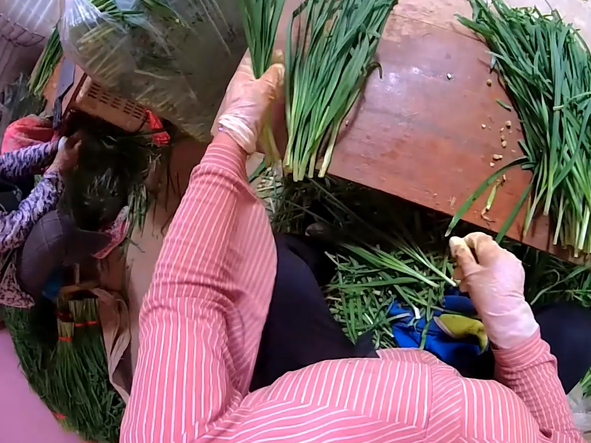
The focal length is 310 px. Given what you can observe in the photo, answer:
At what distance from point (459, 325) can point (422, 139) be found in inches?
12.22

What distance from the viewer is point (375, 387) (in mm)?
226

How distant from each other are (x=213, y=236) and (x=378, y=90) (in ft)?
1.084

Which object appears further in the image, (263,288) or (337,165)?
(337,165)

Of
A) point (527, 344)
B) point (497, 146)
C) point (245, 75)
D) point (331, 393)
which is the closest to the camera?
point (331, 393)

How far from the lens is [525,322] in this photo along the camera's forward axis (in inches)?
9.80

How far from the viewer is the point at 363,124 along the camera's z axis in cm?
44.8

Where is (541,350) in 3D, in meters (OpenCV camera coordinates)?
(0.260, 0.146, 0.235)

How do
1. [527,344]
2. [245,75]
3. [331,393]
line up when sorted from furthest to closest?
[245,75], [527,344], [331,393]

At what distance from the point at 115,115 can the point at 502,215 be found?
1.016 m

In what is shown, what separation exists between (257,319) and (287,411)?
0.481ft

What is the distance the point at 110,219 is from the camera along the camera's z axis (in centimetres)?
99.0

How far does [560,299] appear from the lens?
519 millimetres

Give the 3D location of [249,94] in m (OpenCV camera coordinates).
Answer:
(-0.058, -0.145, 0.334)

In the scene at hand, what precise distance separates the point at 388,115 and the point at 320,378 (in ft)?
1.233

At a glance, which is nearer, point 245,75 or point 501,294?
point 501,294

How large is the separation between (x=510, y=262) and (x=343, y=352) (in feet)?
0.835

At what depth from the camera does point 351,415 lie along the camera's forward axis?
0.195 m

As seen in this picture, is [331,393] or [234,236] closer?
[331,393]

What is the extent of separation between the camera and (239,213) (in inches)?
13.59

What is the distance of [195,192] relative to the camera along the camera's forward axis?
0.310 meters

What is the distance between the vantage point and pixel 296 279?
1.272ft

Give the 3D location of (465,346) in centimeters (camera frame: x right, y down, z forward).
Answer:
(27.4, 21.4, 42.7)
